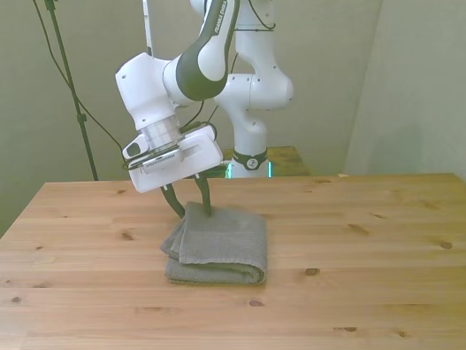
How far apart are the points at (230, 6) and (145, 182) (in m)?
0.39
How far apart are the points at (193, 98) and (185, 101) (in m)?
0.03
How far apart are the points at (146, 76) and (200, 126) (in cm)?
13.8
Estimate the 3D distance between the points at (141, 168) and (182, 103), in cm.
15.9
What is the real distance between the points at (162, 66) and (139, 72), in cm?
7.0
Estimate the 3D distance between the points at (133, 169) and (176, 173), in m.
0.09
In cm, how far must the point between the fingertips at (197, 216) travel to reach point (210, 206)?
4.3
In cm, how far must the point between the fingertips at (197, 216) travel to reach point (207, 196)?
5.9
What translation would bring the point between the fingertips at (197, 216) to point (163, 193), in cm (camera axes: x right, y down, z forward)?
-7.4, -5.0, -1.7
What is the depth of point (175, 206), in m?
0.76
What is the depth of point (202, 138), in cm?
68.7
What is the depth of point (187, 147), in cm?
70.3
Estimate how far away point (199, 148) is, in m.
0.70
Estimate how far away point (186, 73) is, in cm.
62.3
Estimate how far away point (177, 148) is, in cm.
70.4
